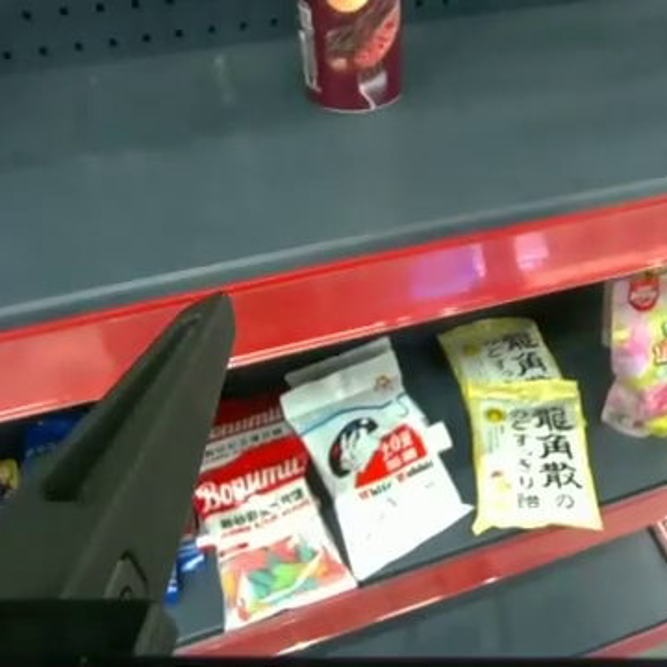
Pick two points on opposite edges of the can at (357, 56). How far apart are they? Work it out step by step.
Actual size ≈ 6.3 cm
Edges: (302, 56), (399, 56)
Size in pixels = 399 - 302 = 97 px
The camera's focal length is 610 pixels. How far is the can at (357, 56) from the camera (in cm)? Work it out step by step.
Depth = focal length · actual size / size in pixels = 610 · 6.3 / 97 = 39.6 cm
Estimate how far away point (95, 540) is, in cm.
7.4
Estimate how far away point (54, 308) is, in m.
0.271
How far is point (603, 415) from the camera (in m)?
0.727
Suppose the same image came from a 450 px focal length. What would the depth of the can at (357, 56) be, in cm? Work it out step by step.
Depth = focal length · actual size / size in pixels = 450 · 6.3 / 97 = 29.2 cm
